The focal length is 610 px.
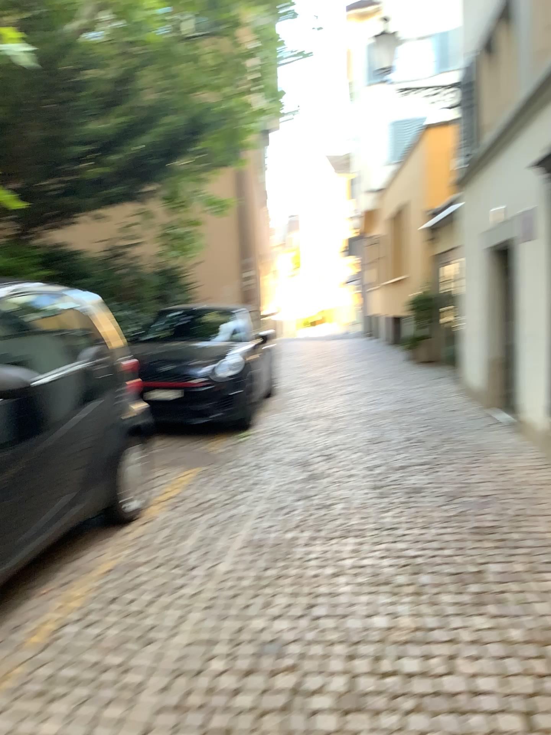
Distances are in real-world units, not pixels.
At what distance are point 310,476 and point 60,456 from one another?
7.30ft

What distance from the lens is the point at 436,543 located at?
334 cm

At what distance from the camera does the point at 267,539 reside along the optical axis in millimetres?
3562

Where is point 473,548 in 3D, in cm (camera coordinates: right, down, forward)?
(105, 100, 323)

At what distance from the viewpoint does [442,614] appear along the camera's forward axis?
256cm

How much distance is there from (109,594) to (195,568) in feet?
1.53

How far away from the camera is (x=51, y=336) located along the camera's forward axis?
3.63 meters

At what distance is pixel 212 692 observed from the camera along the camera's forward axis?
85.4 inches

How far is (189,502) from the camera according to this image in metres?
4.32

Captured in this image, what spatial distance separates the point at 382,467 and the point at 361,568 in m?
1.89

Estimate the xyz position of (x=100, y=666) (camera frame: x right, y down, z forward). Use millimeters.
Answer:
(-672, 1185, 2363)

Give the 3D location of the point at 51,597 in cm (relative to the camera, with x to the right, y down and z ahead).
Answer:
(-107, 114, 293)

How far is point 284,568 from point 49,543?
1.30 meters

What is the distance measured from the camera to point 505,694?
2053 mm

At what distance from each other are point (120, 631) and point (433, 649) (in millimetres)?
1298

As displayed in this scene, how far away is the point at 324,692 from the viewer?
83.7 inches

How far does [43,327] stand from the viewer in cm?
362
